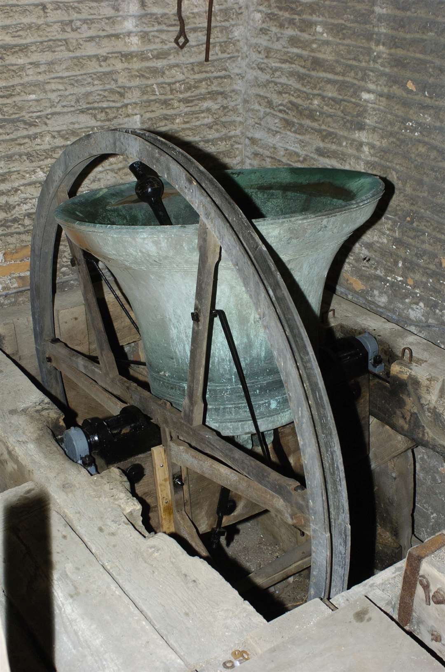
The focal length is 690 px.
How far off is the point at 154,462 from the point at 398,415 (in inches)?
48.1

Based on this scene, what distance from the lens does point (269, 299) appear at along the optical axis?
1.71m

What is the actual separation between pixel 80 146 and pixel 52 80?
942 millimetres

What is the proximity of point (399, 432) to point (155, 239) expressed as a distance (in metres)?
1.74

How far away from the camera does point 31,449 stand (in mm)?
2461

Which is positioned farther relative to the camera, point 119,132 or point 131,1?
point 131,1

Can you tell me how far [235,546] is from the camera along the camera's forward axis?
11.8ft

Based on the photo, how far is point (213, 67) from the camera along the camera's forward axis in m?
3.56

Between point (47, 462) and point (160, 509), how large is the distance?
468 millimetres

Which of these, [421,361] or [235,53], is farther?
[235,53]

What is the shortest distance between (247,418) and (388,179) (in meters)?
1.36

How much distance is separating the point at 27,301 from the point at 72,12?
1404mm

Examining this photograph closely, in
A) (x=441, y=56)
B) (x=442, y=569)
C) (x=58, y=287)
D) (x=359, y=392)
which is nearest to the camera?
(x=442, y=569)

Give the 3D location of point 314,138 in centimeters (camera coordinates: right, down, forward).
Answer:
(45, -97, 337)

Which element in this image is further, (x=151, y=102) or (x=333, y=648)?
(x=151, y=102)

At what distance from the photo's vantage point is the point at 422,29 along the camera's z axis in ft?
8.70

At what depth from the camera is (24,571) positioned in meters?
1.93

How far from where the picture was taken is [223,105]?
12.1 ft

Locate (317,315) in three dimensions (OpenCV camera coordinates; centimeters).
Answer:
(33, -7, 244)

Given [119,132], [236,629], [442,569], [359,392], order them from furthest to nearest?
1. [359,392]
2. [119,132]
3. [236,629]
4. [442,569]

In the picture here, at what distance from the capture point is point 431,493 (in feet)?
11.2

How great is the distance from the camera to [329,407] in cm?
171

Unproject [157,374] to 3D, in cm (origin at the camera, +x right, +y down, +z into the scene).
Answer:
(-23, 14, 247)
